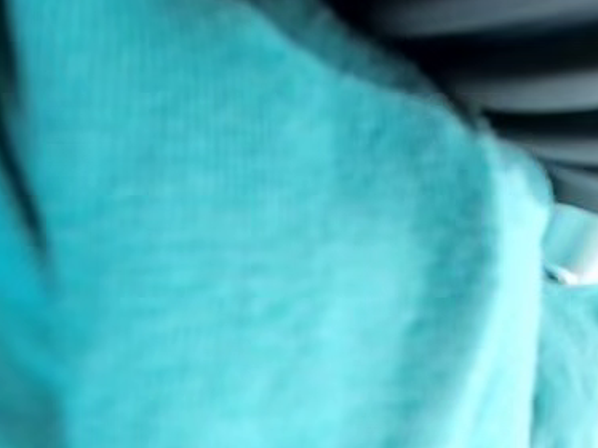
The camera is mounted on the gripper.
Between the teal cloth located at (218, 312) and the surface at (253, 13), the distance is 3.9 cm.
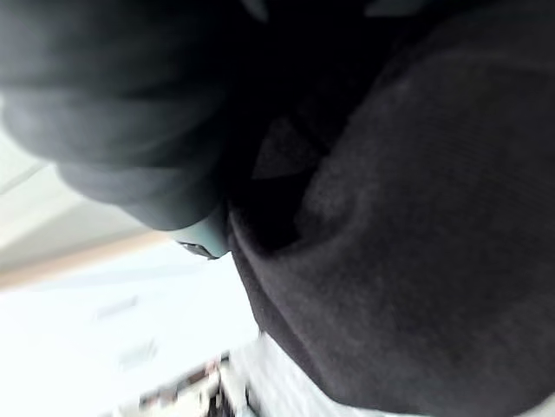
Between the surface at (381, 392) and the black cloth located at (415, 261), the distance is 4.3 cm.
